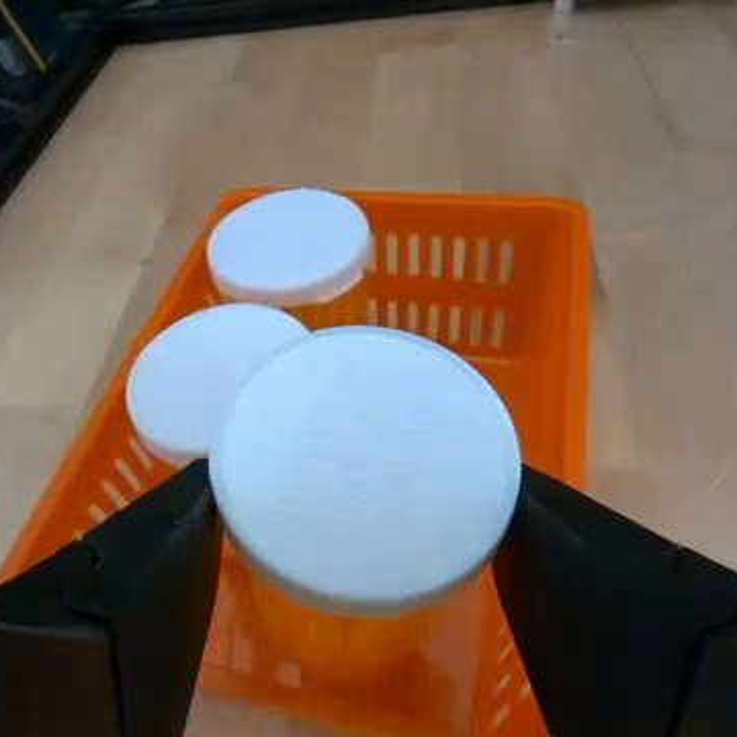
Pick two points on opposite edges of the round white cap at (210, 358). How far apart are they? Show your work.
True size: about 4.6 cm
Endpoints: (142, 441), (255, 305)
Apparent size = sqrt((255 - 142)^2 + (441 - 305)^2) = 177 px
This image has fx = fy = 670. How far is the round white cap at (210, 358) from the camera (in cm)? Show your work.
Depth = focal length * true size / apparent size = 670 * 4.6 / 177 = 17.4 cm
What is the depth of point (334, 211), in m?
0.19
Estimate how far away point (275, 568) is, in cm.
9.4
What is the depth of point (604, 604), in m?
0.07
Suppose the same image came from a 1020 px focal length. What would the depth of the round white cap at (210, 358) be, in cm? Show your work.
Depth = focal length * true size / apparent size = 1020 * 4.6 / 177 = 26.5 cm
